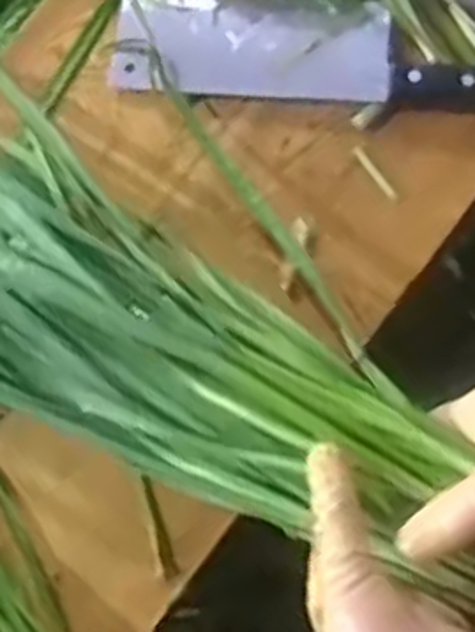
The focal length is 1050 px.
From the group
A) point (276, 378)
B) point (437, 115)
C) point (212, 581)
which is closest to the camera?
point (276, 378)

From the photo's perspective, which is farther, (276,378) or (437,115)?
(437,115)

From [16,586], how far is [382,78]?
14.55 inches

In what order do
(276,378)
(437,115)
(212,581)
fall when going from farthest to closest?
(212,581) > (437,115) > (276,378)

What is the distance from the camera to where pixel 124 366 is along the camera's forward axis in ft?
1.848

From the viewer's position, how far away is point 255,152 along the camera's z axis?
0.657m

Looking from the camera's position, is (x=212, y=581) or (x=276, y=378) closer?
(x=276, y=378)

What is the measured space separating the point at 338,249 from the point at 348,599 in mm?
248

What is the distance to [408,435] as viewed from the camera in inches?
19.34

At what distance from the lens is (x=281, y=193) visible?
651 millimetres

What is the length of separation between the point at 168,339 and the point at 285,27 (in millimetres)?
242

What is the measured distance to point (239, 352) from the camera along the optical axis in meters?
0.529

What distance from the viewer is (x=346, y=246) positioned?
64.0 centimetres

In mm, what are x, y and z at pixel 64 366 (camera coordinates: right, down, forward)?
(-93, 26, 587)

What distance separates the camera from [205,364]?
0.528m

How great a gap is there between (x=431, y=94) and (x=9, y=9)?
47.0cm

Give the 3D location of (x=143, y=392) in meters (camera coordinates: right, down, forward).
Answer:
(-0.047, 0.039, 0.554)

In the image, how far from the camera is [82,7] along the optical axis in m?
0.689

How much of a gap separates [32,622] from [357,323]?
24.8 centimetres

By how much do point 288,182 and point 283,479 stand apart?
20.7 centimetres

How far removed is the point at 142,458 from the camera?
56.5 centimetres

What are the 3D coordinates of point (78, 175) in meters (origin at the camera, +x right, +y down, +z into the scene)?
(-0.093, -0.083, 0.626)
